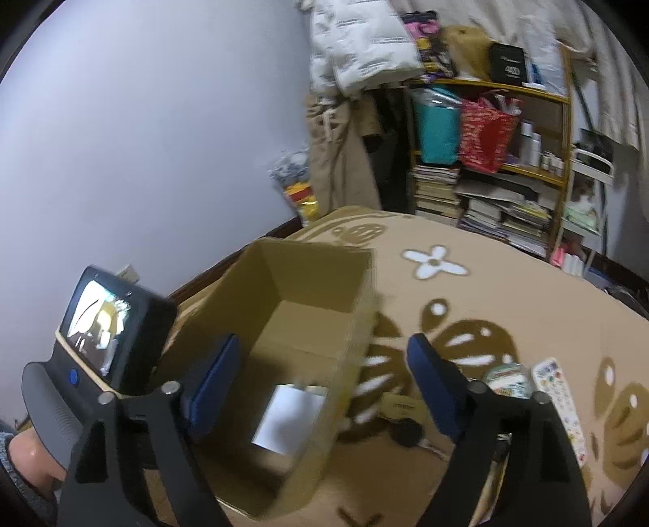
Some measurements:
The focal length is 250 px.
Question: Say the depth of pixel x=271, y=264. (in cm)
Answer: 30.6 cm

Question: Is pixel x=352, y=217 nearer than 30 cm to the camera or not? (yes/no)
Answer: No

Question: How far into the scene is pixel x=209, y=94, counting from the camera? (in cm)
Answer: 82.3 cm

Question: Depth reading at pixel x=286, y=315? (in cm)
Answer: 33.4 cm

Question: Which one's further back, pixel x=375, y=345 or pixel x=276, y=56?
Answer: Pixel x=276, y=56

